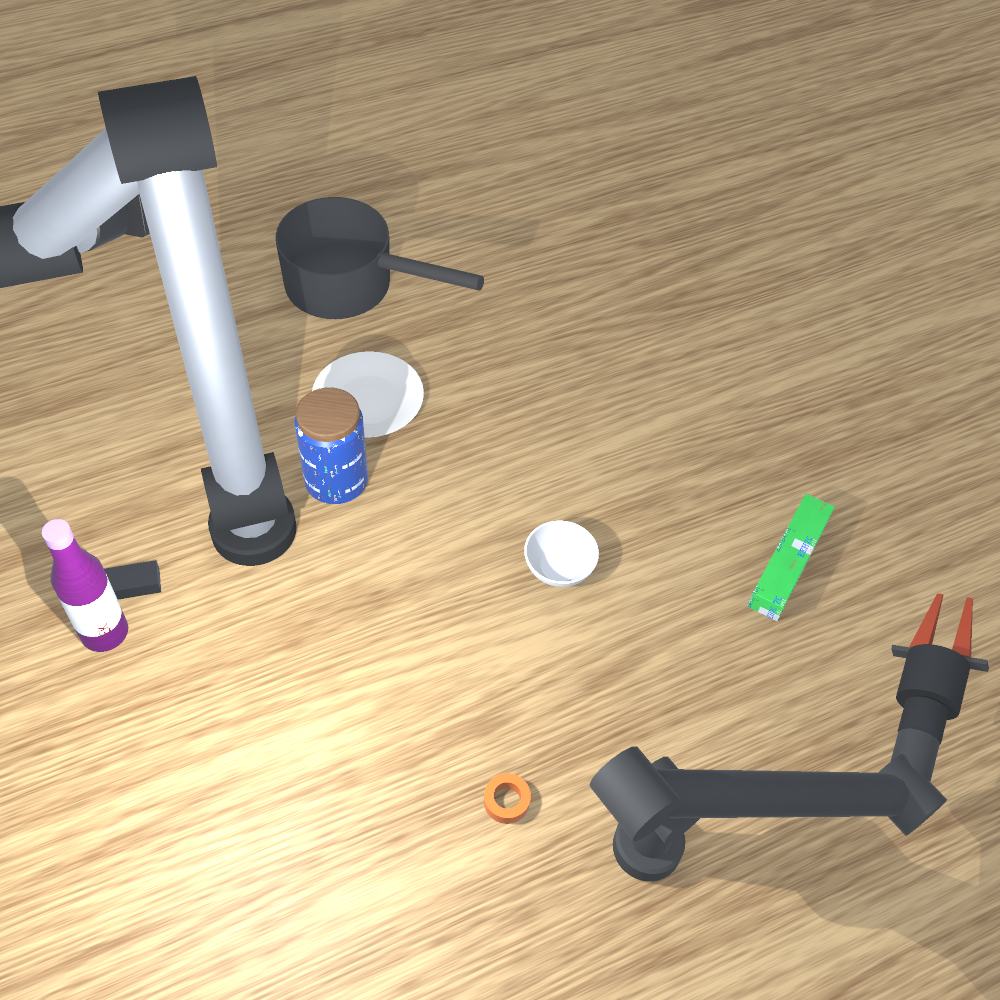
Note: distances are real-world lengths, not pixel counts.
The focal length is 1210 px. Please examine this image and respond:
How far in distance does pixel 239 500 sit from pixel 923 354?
105.7 centimetres

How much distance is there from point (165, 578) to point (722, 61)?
56.18 inches

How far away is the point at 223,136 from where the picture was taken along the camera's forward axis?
6.820 feet

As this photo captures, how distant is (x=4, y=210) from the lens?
1310 millimetres

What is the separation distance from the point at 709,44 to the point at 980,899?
1.607 meters

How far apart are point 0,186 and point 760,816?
1570mm

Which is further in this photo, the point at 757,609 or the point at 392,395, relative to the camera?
the point at 392,395

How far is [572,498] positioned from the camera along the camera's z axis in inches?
65.75

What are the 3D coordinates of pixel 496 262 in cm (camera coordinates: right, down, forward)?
(-0.6, -38.0, 192.8)

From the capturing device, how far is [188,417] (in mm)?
1726

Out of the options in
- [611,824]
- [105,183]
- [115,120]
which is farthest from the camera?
[611,824]

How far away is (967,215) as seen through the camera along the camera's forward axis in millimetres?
2033

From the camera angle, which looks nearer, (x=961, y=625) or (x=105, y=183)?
(x=105, y=183)

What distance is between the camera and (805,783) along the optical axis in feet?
4.080

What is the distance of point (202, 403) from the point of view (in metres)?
1.393

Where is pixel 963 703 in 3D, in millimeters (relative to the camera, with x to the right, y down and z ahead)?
(581, 255, 1513)

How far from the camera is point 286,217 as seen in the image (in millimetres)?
1835
